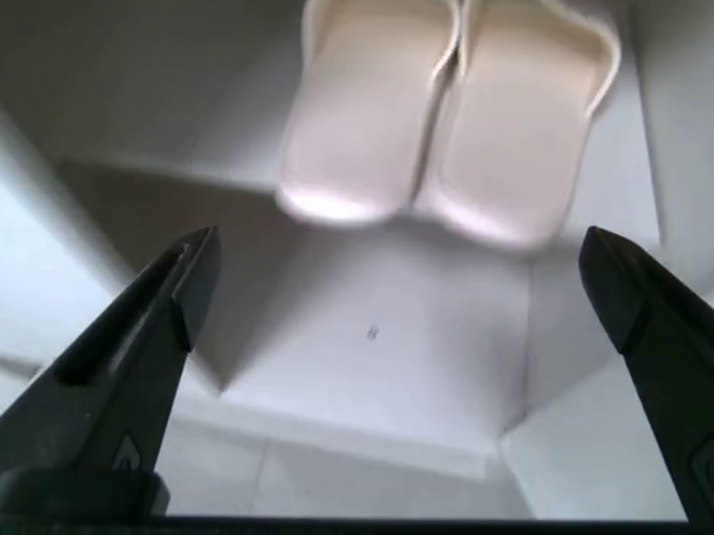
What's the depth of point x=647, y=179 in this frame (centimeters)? ~24.6 centimeters
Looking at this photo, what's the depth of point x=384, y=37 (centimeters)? ~26.9 centimeters
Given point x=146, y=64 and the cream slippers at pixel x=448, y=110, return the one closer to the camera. The cream slippers at pixel x=448, y=110
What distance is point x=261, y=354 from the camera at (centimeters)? ~44.7 centimeters
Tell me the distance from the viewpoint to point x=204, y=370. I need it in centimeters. ~41.9 centimeters
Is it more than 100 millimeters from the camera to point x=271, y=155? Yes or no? Yes
